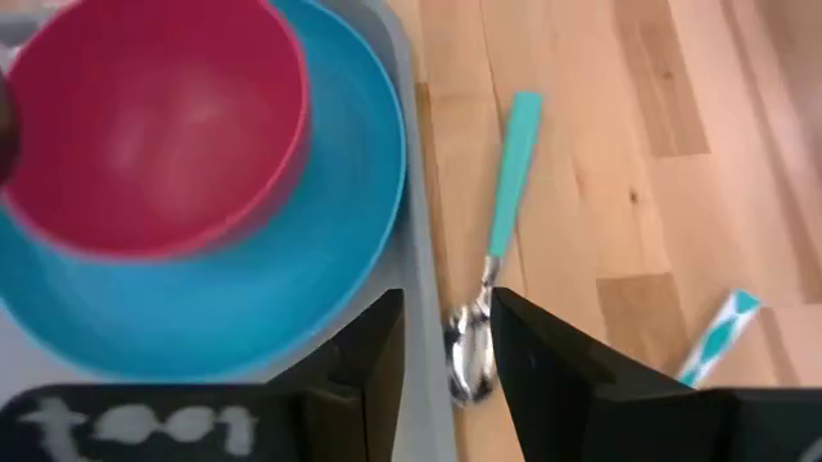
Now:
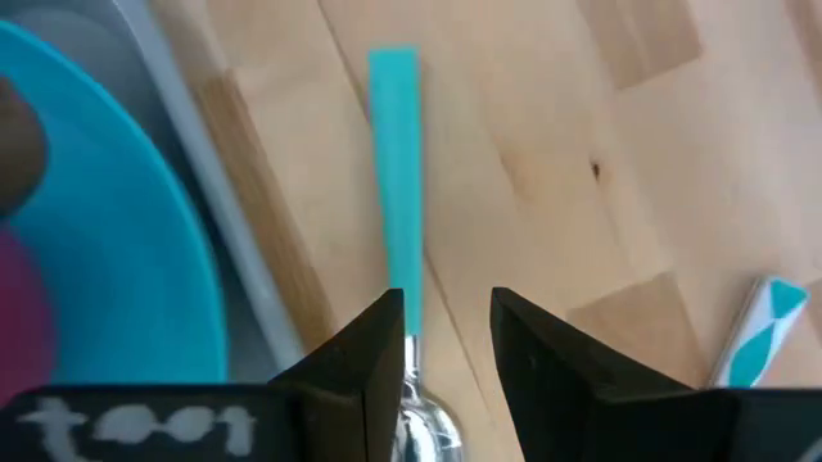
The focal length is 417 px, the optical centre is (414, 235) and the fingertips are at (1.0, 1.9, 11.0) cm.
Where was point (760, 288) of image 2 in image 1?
[730, 294]
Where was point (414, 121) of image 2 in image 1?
[532, 134]
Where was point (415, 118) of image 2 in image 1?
[533, 133]
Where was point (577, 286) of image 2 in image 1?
[607, 265]
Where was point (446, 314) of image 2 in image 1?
[519, 257]
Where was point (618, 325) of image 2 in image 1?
[632, 297]
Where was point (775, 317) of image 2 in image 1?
[737, 313]
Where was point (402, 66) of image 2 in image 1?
[533, 103]
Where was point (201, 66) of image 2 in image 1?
[416, 74]
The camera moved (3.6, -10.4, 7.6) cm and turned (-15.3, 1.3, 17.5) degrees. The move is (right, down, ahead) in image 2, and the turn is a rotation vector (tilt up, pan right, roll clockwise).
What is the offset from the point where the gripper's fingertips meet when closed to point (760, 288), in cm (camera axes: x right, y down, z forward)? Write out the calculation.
Match in image 1: (730, 294)
Lens distortion: small
With the camera's turn undone = (730, 294) rotated by (15.3, -1.3, -17.5) degrees = (710, 86)
Shift in y = 86 - 288 = -202 px
Pixels from centre = 86 - 235 = -149 px
Depth = (focal length * move down - pixels from centre * move ahead) / shift = (417 * (-10.4) - (-149) * 7.6) / (-202) = (-4336.8 - (-1132.4)) / (-202) = -3204.4 / (-202) = 15.9 cm
Right of the camera ≈ 13.4 cm
Down from the camera ≈ 2.1 cm
From the fingertips = (right, down, depth) - fingertips = (13.4, 2.1, 15.9) - (1.0, 1.9, 11.0) = (12.4, 0.2, 4.9) cm
Between the fingers? no
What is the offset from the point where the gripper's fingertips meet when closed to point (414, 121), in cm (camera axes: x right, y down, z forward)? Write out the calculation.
Match in image 1: (532, 134)
Lens distortion: small
With the camera's turn undone = (532, 134) rotated by (15.3, -1.3, -17.5) degrees = (477, -27)
Shift in y = -27 - 121 = -148 px
Pixels from centre = -27 - 235 = -262 px
Depth = (focal length * move down - pixels from centre * move ahead) / shift = (417 * (-10.4) - (-262) * 7.6) / (-148) = (-4336.8 - (-1991.2)) / (-148) = -2345.6 / (-148) = 15.8 cm
Right of the camera = (x - centre x) * depth / focal length = (414 - 414) * 15.8 / 417 = 0.0 cm
Down from the camera = (y - centre y) * depth / focal length = (121 - 235) * 15.8 / 417 = -4.3 cm
From the fingertips = (right, down, depth) - fingertips = (0.0, -4.3, 15.8) - (1.0, 1.9, 11.0) = (-1.0, -6.2, 4.8) cm
Between the fingers? no
